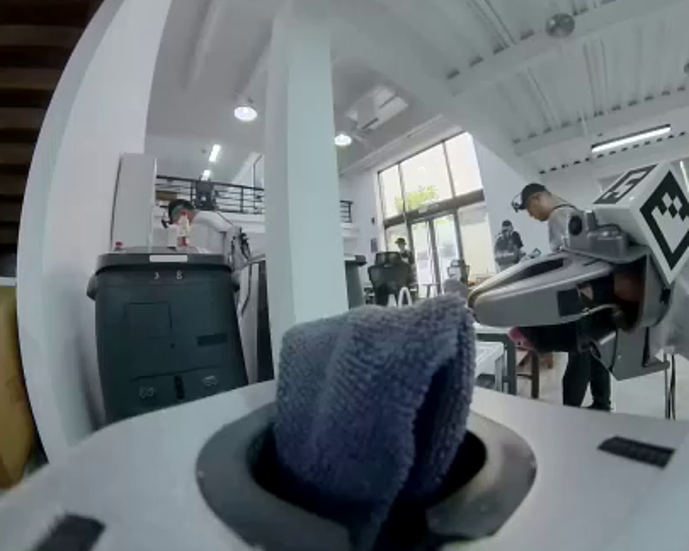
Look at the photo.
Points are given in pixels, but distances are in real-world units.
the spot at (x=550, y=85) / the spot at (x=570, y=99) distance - 45.0cm
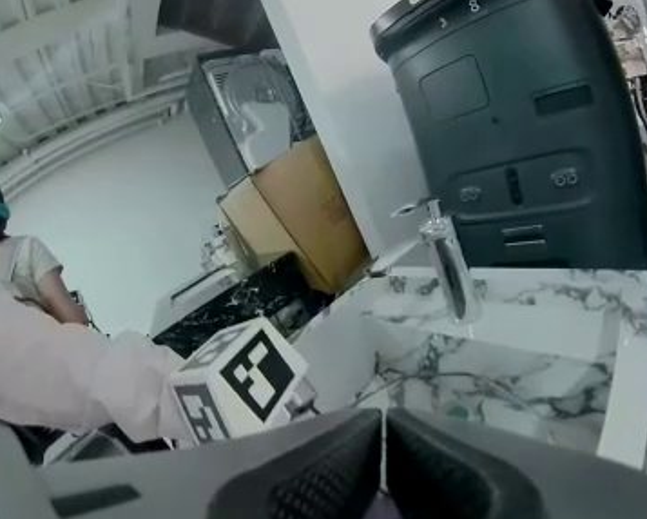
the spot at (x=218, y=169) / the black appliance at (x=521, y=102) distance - 182.7cm
